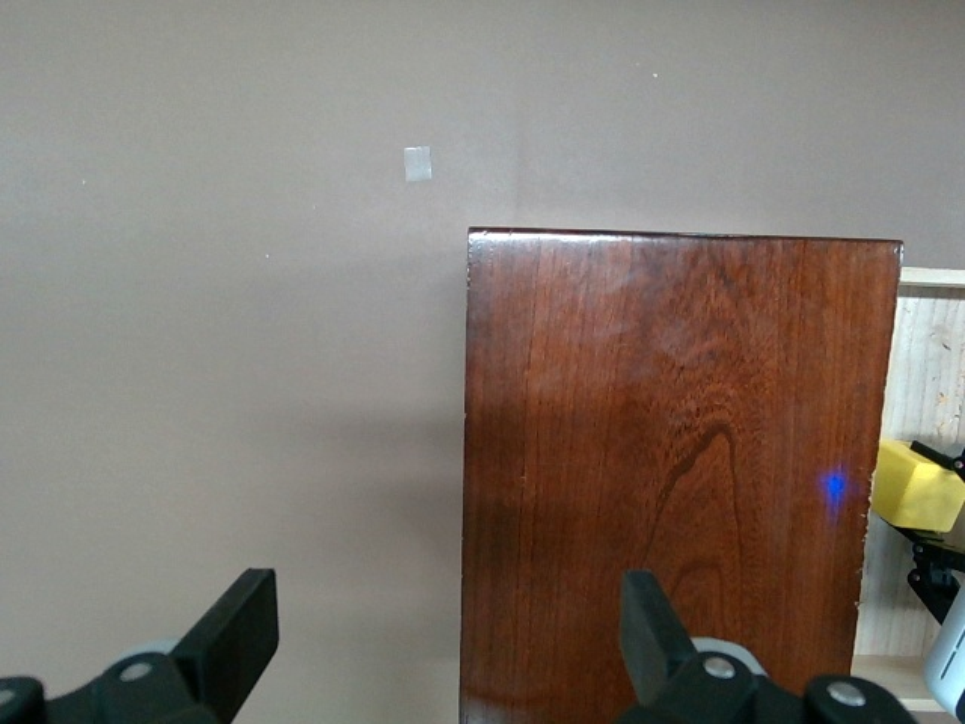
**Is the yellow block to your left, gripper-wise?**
No

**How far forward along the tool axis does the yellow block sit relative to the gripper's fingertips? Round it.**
9 inches

